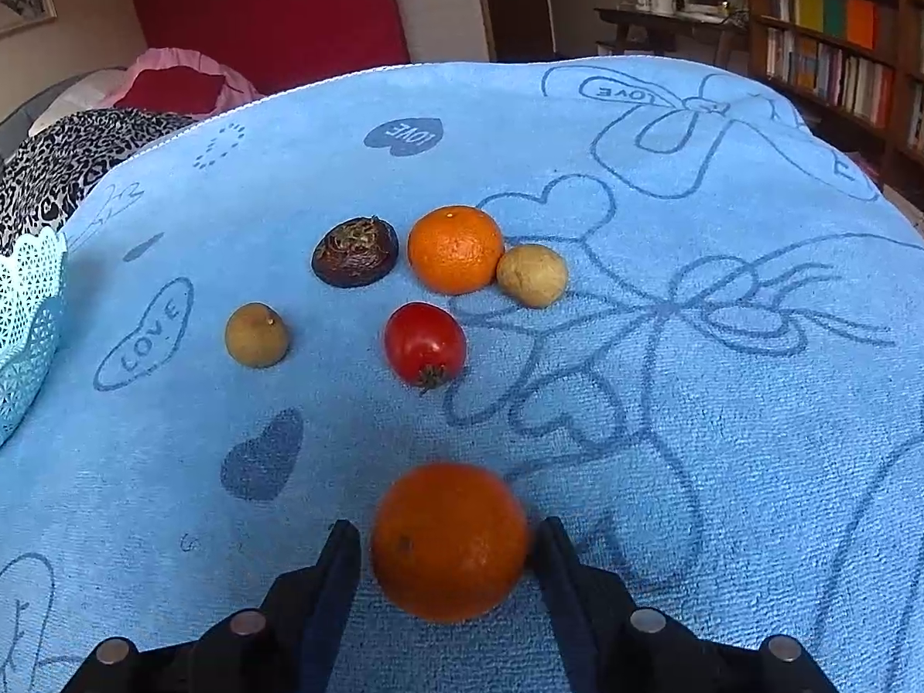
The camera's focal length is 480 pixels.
Prompt: Can you tell me if the orange @ [450, 541] is narrow enough for a gripper that opens to 3 inches? Reply YES or NO.
Response: YES

Prompt: Based on the photo, is the red tomato @ [426, 344] narrow enough to grip with fingers that open to 0.52 inches? Reply YES or NO.
Response: NO

Prompt: In the image, should the dark brown fruit @ [356, 253] move up or down to reach the orange @ [450, 541]?
Response: down

Prompt: In comparison with the brownish round fruit @ [257, 336], is the tan fruit @ [532, 276] positioned left or right in the photo?
Response: right

Prompt: To bring the brownish round fruit @ [257, 336] to the red tomato @ [426, 344], is the motion to the right or to the left in the image?
Response: right

Prompt: If the fingers spread to 2 inches, is the tan fruit @ [532, 276] too wide for them? Reply YES or NO.
Response: NO

Prompt: which direction does the towel @ [723, 402] need to be dragged to reach the dark brown fruit @ [356, 253], right or left?
Response: left

